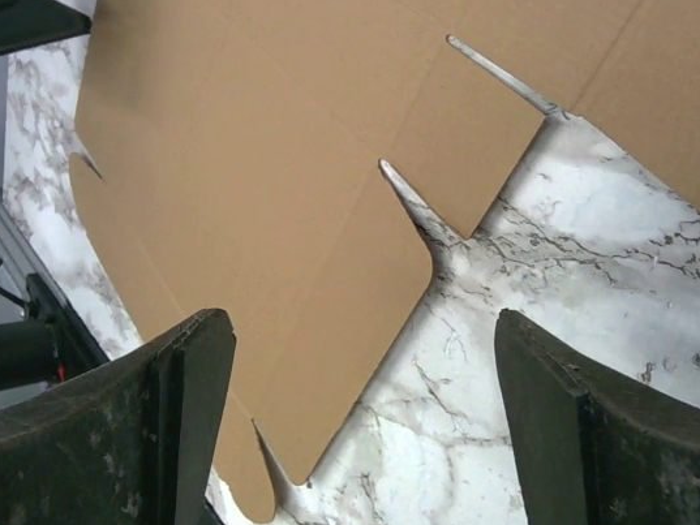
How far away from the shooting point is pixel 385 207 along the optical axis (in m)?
0.249

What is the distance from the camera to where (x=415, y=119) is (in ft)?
0.761

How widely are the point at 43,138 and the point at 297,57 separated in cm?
40.5

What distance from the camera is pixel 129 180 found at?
17.10 inches

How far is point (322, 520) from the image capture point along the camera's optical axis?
30.4cm

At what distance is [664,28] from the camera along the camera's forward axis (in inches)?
6.33

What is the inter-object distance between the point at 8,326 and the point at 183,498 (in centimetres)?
51.8

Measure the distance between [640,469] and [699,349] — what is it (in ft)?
0.398

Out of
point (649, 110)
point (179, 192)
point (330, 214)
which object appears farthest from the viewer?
point (179, 192)

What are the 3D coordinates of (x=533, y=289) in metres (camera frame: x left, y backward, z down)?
(-0.066, -0.201, 0.010)

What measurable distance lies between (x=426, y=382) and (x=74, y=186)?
0.413m

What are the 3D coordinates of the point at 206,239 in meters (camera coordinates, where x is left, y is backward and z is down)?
(0.090, -0.362, -0.015)

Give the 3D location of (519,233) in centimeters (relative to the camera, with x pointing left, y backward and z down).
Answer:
(-6.2, -20.3, -1.0)

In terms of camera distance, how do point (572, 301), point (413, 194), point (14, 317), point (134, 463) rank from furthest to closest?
point (14, 317), point (413, 194), point (572, 301), point (134, 463)

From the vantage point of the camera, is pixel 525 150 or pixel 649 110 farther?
pixel 525 150

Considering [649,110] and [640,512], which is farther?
[649,110]

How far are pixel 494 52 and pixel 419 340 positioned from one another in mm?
120

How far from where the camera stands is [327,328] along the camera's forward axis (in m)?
0.283

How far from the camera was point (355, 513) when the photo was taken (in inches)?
11.20

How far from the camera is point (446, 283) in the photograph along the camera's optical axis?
0.229 meters

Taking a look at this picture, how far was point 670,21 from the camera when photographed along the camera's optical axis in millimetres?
159

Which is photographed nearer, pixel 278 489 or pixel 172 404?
pixel 172 404

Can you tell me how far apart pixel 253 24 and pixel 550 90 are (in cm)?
18.1
